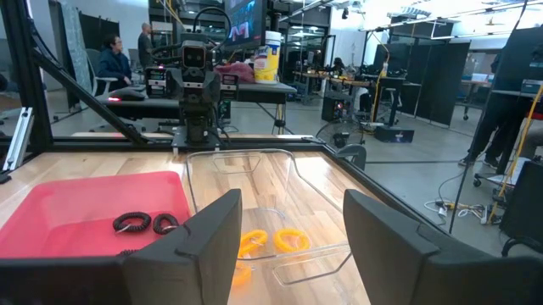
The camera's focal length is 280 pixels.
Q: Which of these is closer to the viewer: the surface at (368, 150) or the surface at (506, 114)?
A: surface at (506, 114)
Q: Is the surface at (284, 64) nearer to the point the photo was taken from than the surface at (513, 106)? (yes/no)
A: No.
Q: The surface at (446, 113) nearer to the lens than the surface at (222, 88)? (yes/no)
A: No.
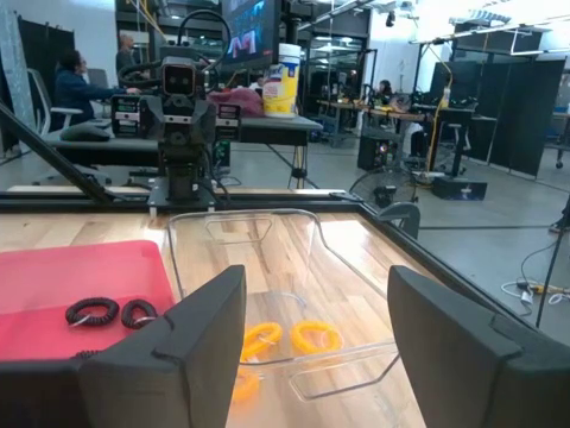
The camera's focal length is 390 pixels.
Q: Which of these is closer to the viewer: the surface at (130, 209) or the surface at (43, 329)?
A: surface at (43, 329)
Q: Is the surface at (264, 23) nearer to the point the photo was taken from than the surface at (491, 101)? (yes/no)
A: Yes.
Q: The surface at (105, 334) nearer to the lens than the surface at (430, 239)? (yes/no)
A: Yes.
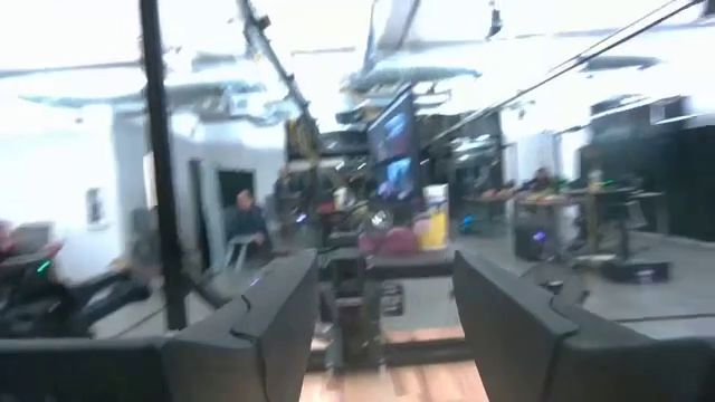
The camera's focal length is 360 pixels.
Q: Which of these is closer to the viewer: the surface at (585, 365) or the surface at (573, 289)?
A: surface at (585, 365)
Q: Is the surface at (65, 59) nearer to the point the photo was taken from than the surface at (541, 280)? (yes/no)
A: No.
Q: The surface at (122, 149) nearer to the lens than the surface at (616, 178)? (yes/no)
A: Yes.
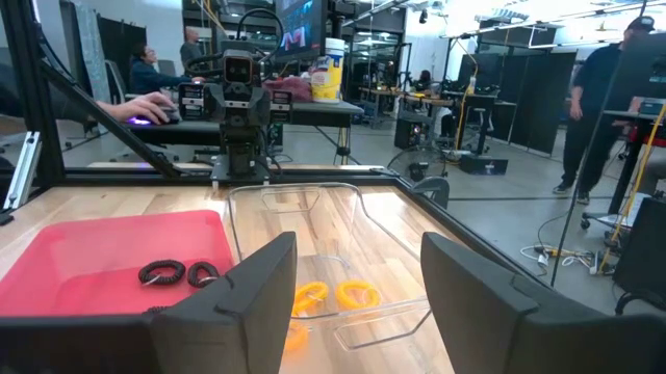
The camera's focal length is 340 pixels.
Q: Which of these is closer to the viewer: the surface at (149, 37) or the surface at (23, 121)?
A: surface at (23, 121)
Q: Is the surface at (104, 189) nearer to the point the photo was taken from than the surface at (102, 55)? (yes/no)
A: Yes.
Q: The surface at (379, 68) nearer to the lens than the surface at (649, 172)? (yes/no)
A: No.
